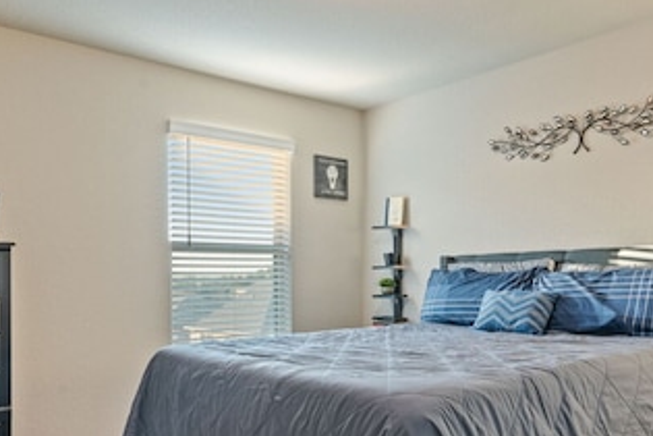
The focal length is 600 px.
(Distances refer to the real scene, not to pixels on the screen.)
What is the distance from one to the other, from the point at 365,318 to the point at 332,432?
323 centimetres

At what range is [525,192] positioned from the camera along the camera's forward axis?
3633mm

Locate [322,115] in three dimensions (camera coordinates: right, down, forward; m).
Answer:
(-0.02, -0.76, 4.59)

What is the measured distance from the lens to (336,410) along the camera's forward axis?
1.52 meters

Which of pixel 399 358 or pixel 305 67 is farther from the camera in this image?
pixel 305 67

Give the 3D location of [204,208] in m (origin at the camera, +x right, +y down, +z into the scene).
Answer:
(-0.78, -0.04, 3.89)

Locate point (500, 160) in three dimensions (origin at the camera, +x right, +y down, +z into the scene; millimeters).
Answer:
(1121, -353, 3808)

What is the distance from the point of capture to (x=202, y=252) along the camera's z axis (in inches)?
153

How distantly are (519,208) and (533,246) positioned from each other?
0.26m

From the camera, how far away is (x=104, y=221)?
11.5 ft

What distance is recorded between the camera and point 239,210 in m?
4.05

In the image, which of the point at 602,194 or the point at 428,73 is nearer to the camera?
the point at 602,194

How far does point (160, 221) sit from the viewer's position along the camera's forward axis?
3703 mm

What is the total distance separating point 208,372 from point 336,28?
6.56ft

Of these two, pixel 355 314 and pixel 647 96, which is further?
pixel 355 314

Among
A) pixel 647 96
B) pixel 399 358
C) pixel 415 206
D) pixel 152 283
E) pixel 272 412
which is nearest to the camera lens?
pixel 272 412

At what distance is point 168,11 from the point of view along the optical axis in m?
3.08

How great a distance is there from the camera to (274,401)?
1732 mm

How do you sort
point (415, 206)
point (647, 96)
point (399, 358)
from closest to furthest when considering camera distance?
point (399, 358), point (647, 96), point (415, 206)

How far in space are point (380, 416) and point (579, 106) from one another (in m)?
2.63

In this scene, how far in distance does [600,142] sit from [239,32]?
2.06 m

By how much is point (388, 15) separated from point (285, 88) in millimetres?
1327

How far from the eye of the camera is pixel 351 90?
4341mm
